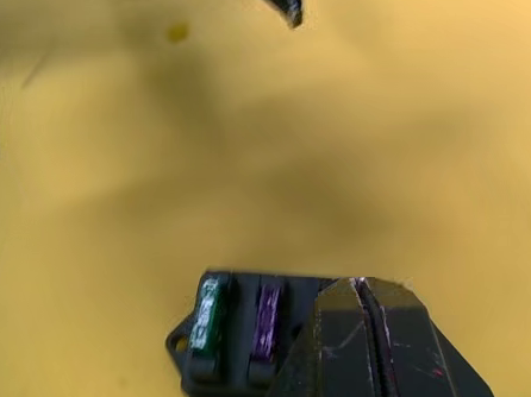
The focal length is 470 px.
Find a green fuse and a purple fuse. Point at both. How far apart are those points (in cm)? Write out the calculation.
Green fuse: at (205, 332), depth ≈ 14.5 cm
Purple fuse: at (263, 346), depth ≈ 14.4 cm
Offset across the image ≈ 1.9 cm
Depth offset = 14.5 - 14.4 = 0.1 cm
Straight-line distance = sqrt(offset across the image^2 + depth offset^2) = sqrt(1.9^2 + 0.1^2) = 1.9 cm
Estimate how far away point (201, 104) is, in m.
0.21
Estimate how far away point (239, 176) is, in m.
0.20
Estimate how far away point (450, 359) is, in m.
0.07
